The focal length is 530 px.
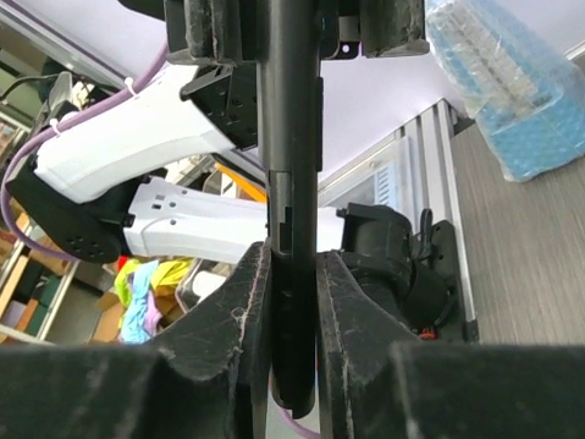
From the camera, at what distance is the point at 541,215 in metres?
0.508

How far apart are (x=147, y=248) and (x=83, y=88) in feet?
1.171

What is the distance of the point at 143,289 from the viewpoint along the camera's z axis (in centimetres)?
283.9

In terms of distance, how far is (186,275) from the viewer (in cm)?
100.1

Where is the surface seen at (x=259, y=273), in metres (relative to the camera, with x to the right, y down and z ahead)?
(-0.007, 0.012, 0.117)

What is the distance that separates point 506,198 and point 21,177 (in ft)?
1.520

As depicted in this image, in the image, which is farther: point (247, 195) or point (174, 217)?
point (247, 195)

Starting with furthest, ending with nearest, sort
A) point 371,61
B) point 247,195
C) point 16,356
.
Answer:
point 247,195 → point 371,61 → point 16,356

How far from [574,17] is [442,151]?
0.721ft

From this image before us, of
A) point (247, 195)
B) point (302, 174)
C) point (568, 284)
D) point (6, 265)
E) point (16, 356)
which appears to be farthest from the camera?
point (6, 265)

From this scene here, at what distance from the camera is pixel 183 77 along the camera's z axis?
1.137 ft

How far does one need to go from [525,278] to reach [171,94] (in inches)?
14.06

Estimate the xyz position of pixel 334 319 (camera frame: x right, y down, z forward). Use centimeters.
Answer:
(0.7, 1.7, 9.1)

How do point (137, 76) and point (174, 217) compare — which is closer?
point (174, 217)

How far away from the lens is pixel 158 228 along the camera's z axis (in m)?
0.466

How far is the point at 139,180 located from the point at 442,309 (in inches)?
12.45

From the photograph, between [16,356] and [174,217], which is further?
[174,217]

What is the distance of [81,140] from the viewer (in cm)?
40.9

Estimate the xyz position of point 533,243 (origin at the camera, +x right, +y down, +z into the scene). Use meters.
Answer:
(0.231, 0.023, 0.501)

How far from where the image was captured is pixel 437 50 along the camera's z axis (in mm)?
473

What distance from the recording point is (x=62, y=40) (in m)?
0.704

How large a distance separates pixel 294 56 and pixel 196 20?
2.2 centimetres

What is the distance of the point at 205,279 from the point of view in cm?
95.6
